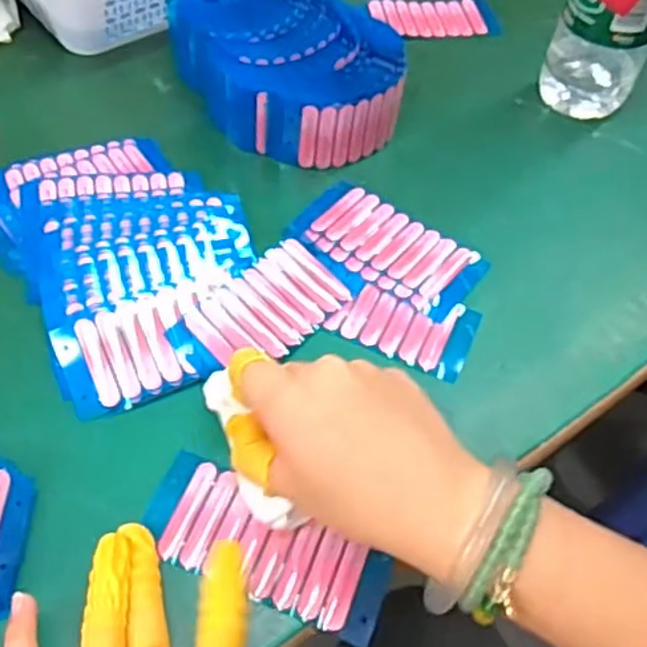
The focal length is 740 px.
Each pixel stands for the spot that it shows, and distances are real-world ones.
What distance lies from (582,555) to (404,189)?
28.6 cm

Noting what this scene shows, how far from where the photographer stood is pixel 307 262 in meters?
0.453

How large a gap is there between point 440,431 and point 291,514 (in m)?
0.081

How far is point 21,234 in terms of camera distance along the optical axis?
0.453 metres

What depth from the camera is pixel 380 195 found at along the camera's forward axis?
1.666 ft

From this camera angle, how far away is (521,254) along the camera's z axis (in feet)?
1.621

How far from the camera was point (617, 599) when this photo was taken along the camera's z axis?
0.295 metres

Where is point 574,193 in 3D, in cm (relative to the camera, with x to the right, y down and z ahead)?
(17.4, -9.2, 53.6)

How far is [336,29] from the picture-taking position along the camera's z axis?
52.7 centimetres

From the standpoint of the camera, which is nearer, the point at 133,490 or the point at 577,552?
the point at 577,552

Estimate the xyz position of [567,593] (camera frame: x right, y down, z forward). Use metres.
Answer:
(0.092, 0.102, 0.294)

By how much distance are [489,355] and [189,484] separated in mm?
187

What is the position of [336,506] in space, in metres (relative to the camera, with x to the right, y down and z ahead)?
(0.005, 0.077, 0.315)

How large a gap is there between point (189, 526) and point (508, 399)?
18.4 cm

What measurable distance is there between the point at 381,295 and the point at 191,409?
0.135 meters

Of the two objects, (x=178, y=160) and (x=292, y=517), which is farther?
(x=178, y=160)

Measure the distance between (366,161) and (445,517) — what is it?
29.6 centimetres

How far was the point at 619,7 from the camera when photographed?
0.498m

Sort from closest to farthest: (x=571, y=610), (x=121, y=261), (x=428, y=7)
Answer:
(x=571, y=610) → (x=121, y=261) → (x=428, y=7)

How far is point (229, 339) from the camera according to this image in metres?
0.411

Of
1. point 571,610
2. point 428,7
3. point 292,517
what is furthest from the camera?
point 428,7

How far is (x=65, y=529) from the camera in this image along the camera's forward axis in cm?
34.7
